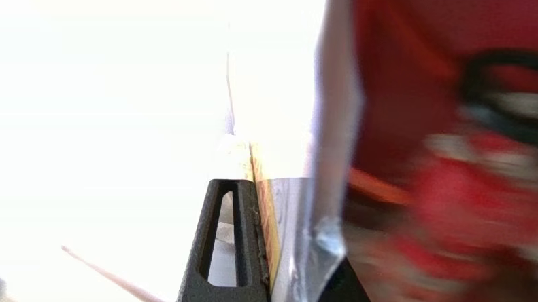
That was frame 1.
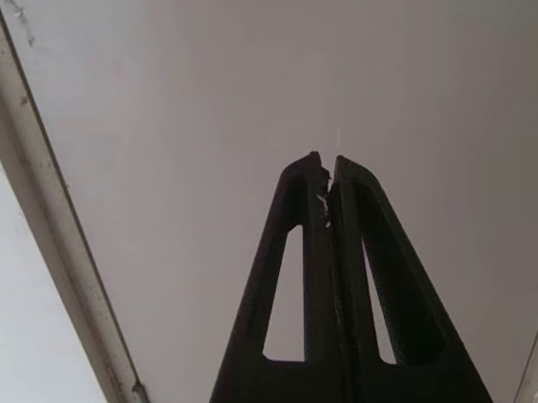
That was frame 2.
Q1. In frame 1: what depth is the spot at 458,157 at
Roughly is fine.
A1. The spot at 458,157 sits about 42 centimeters away.

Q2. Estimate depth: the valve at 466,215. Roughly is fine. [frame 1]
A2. Estimated at 41 centimeters.

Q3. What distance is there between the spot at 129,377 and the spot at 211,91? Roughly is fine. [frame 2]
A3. They're about 45 centimeters apart.

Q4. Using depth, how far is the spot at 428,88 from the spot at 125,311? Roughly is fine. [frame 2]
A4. It comes to 44 centimeters.

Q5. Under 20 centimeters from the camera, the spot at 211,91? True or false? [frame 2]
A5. False.

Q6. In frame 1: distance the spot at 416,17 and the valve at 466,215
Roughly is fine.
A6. Just about 20 centimeters.

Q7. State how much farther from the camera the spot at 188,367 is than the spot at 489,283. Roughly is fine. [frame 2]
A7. I'd say 11 centimeters.

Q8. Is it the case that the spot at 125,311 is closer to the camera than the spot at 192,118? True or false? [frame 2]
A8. False.

